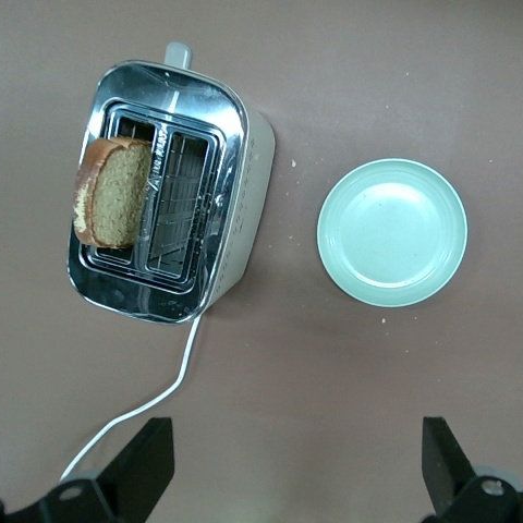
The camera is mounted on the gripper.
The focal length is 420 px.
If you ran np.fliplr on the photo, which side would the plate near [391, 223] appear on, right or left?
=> Left
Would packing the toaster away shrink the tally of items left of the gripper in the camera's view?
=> Yes
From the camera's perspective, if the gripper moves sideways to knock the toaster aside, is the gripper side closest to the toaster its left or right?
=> Left
